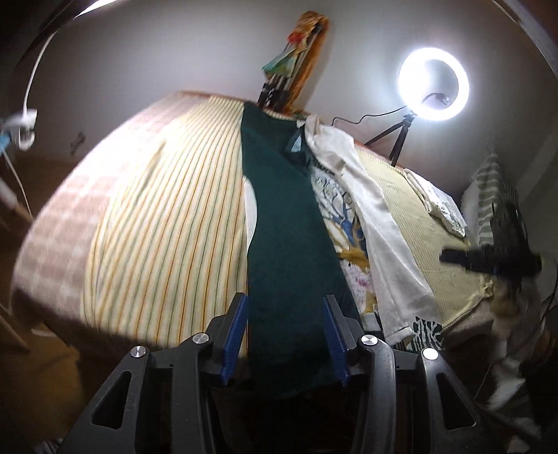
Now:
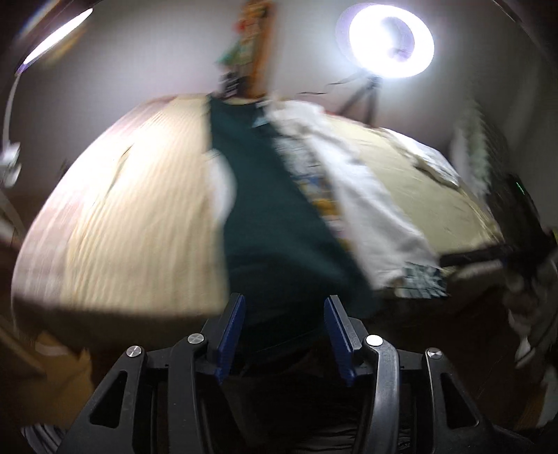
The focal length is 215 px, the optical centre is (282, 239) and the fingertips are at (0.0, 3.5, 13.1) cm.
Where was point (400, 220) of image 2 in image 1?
[415, 275]
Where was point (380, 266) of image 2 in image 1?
[395, 322]
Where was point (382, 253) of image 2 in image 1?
[398, 308]
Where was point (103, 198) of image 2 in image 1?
[132, 200]
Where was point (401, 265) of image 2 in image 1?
[412, 321]
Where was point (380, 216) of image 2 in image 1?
[400, 271]
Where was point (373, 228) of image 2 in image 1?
[393, 283]
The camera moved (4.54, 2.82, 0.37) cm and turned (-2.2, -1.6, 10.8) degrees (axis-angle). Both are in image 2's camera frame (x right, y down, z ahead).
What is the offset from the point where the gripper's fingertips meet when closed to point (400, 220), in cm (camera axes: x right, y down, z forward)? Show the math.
Same point in image 1: (415, 275)
Lens distortion: too large to triangulate
Depth: about 24.0 cm
Right of the camera: about 14.8 cm
Down from the camera: about -2.5 cm
From the fingertips = (right, down, depth) - fingertips = (14.8, -2.5, 24.0) - (0.0, 3.5, 13.1) = (14.8, -6.0, 10.9) cm
Would the fingertips close on that exact spot? no
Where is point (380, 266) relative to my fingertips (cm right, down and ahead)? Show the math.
Same point in image 1: (395, 322)
Lens distortion: too large to triangulate
Depth: about 18.8 cm
Right of the camera: about 9.3 cm
Down from the camera: about 2.6 cm
From the fingertips = (right, down, depth) - fingertips = (9.3, 2.6, 18.8) - (0.0, 3.5, 13.1) = (9.3, -0.9, 5.7) cm
Would the fingertips close on that exact spot? no
